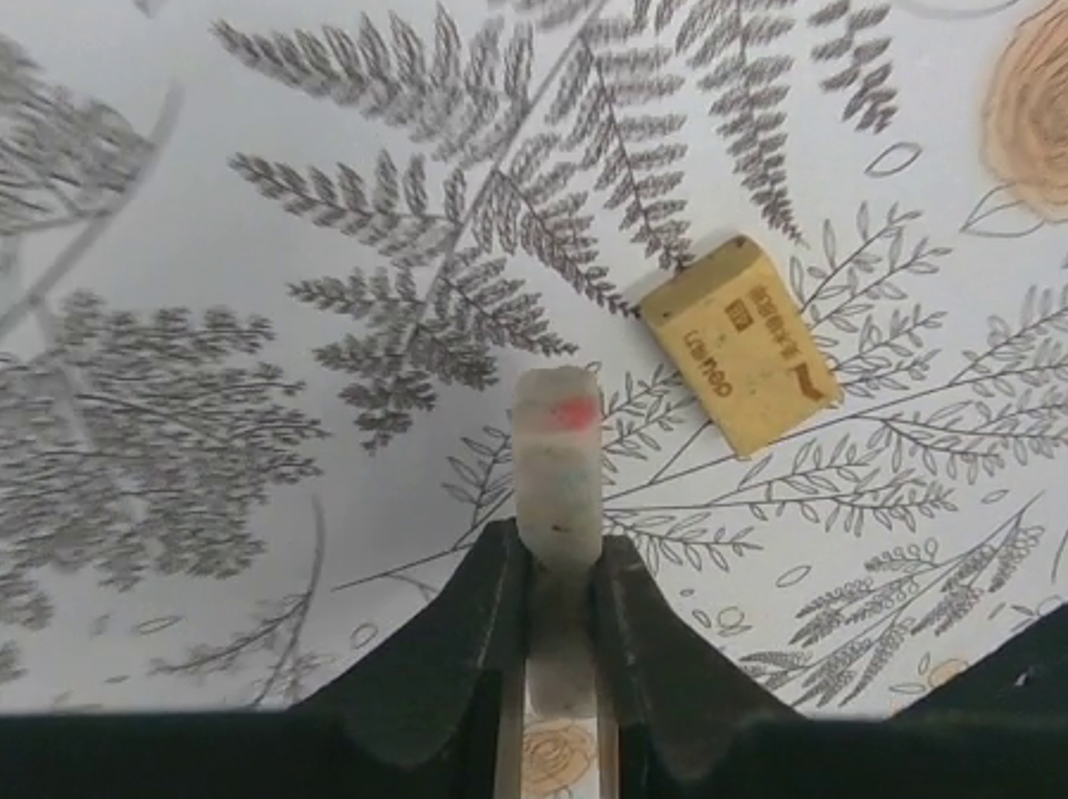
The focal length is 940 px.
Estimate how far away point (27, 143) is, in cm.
12.9
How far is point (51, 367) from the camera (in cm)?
14.6
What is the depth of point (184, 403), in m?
0.154
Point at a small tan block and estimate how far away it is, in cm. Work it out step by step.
Pixel: (726, 322)
Edges: (692, 267), (796, 423)
Apparent size = sqrt((796 - 692)^2 + (423 - 267)^2) = 187 px
Real size: about 3.3 cm
Distance from the camera = focal length * real size / apparent size = 940 * 3.3 / 187 = 16.6 cm
